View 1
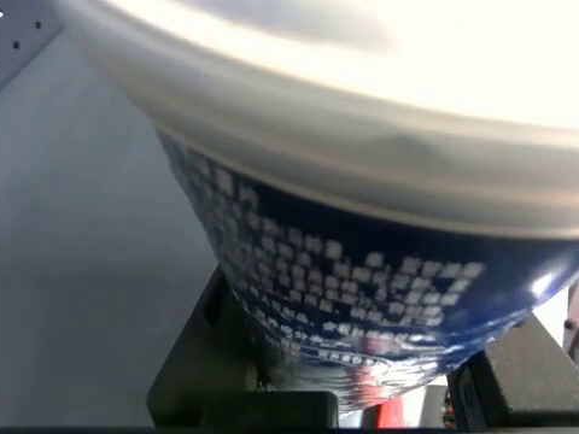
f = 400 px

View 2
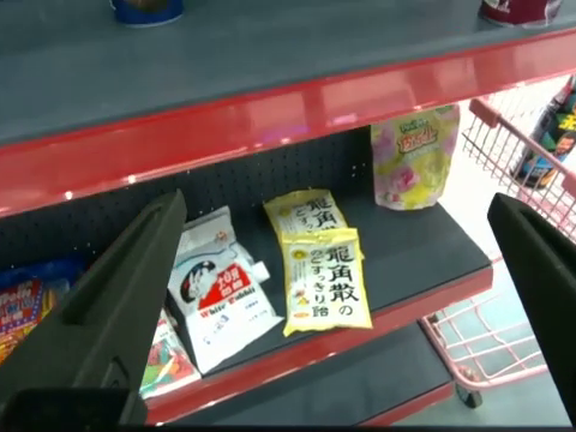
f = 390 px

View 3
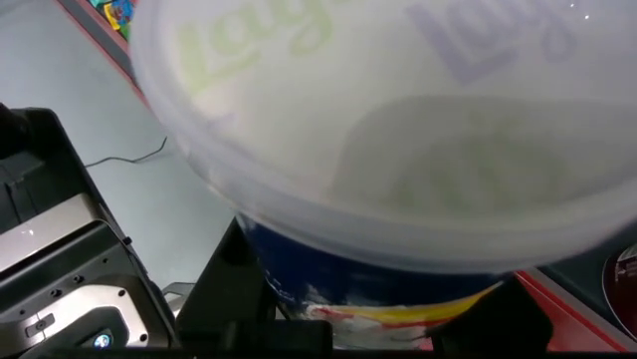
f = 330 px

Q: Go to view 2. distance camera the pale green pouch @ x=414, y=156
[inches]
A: 27.2
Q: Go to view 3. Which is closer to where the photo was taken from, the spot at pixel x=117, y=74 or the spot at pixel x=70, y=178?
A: spot at pixel x=70, y=178
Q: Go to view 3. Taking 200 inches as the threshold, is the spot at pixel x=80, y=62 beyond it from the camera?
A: no
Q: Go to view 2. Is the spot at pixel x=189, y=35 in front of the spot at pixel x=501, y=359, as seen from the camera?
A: yes
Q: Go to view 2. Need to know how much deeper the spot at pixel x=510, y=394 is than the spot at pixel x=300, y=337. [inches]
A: 16.2
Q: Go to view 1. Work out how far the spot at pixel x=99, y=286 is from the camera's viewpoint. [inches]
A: 8.6
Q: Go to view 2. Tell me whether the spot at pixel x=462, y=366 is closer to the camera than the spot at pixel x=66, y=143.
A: no
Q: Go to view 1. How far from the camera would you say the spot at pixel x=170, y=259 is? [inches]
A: 9.0
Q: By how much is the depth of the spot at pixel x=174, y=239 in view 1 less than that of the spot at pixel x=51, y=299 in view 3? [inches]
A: 5.4
